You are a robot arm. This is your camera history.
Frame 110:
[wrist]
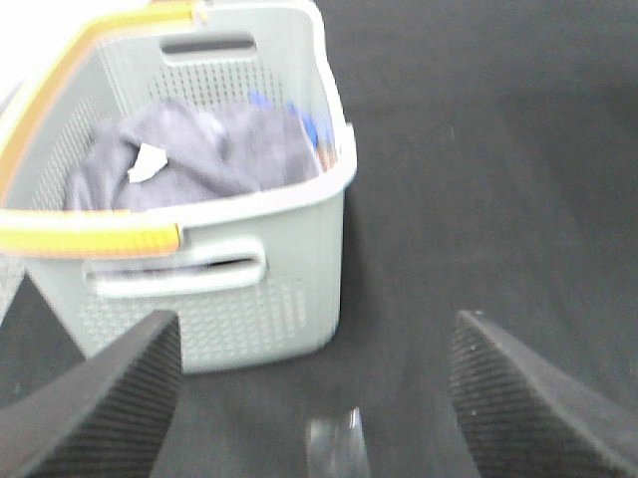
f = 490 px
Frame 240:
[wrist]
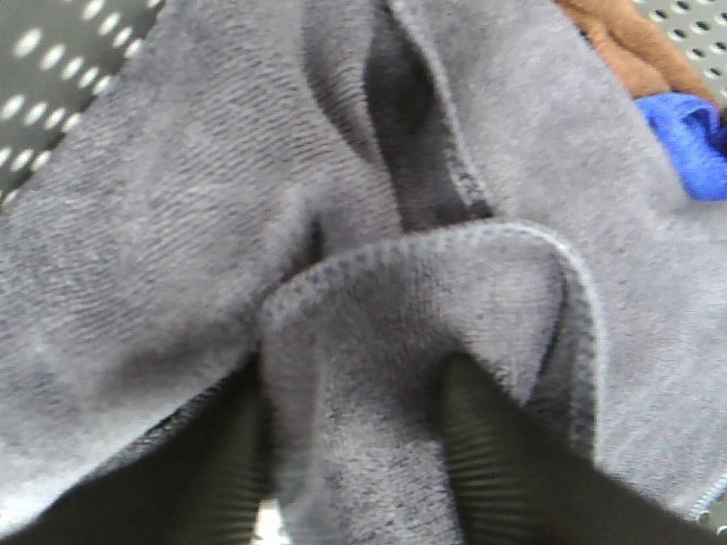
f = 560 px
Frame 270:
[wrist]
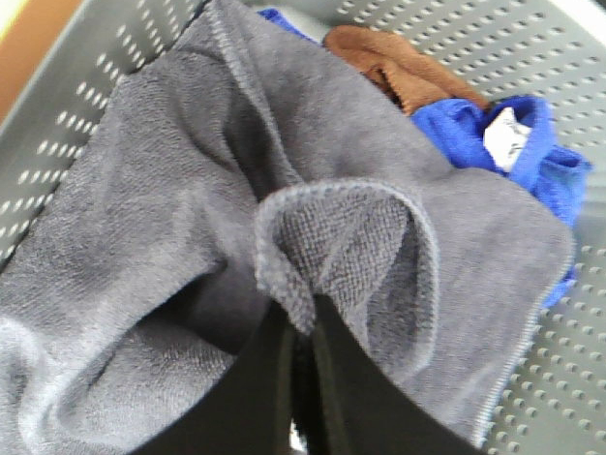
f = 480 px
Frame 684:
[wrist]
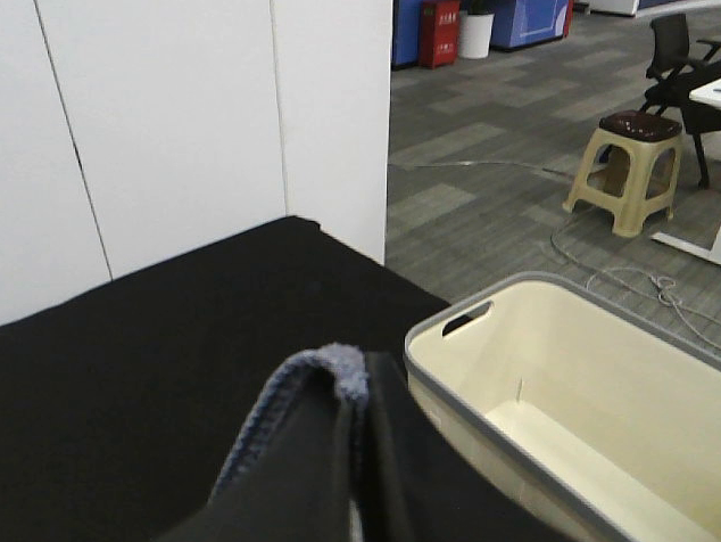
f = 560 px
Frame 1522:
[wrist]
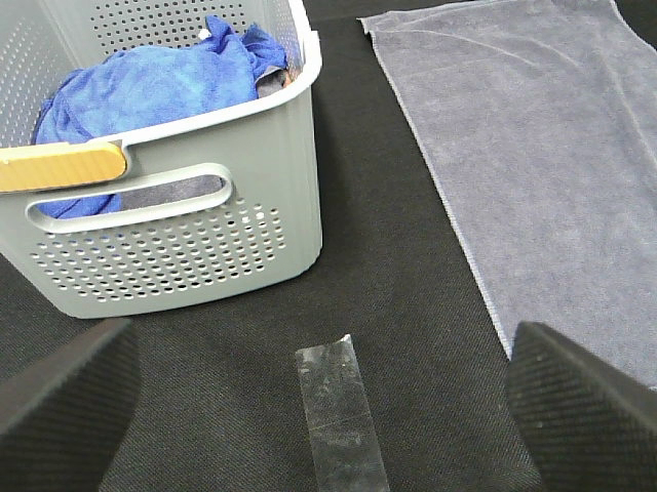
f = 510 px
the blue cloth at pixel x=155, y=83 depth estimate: 438 mm
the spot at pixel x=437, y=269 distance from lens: 430 mm
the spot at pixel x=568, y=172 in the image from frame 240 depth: 146 mm
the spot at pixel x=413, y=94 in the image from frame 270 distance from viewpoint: 257 mm
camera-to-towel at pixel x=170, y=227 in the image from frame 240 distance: 107 mm
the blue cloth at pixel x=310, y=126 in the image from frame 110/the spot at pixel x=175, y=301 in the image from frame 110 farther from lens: the blue cloth at pixel x=310, y=126 in the image from frame 110
